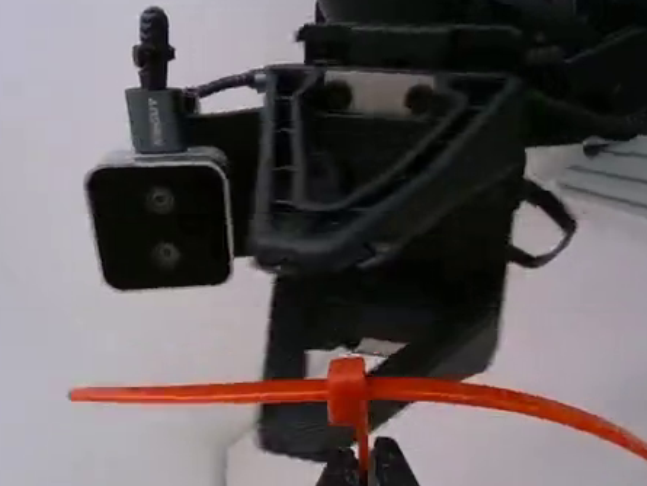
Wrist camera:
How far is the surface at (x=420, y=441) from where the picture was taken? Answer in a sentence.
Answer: In camera coordinates, the surface at (x=420, y=441) has a depth of 616 mm.
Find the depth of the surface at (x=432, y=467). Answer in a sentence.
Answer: From the look of it, the surface at (x=432, y=467) is 568 mm from the camera.
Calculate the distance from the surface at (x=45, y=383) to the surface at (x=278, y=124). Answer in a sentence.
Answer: In the real scene, the surface at (x=45, y=383) and the surface at (x=278, y=124) are separated by 712 mm, point to point.
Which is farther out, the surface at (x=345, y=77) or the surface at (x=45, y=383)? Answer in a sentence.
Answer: Of the two, the surface at (x=345, y=77) and the surface at (x=45, y=383), the farther is the surface at (x=45, y=383).
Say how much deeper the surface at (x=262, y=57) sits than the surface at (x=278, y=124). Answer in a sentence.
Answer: The depth gap between the surface at (x=278, y=124) and the farther surface at (x=262, y=57) is 699 mm.
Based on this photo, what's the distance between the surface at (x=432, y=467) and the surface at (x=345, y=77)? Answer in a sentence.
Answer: From the surface at (x=432, y=467) to the surface at (x=345, y=77) it is 514 mm.
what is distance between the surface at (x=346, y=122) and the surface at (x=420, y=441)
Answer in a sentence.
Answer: A string stretched from the surface at (x=346, y=122) to the surface at (x=420, y=441) would measure 545 mm.
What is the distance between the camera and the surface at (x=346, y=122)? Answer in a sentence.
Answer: Seen from the camera, the surface at (x=346, y=122) lies at a depth of 143 mm.
